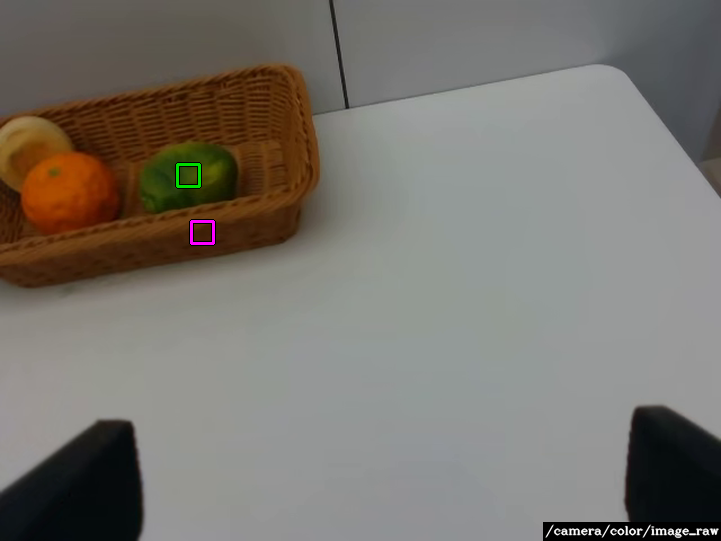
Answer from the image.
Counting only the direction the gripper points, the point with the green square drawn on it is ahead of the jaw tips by 42.0 cm.
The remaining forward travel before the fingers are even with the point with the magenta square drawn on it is 39.3 cm.
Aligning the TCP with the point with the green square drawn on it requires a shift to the left.
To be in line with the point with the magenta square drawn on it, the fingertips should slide 12.3 cm to the left.
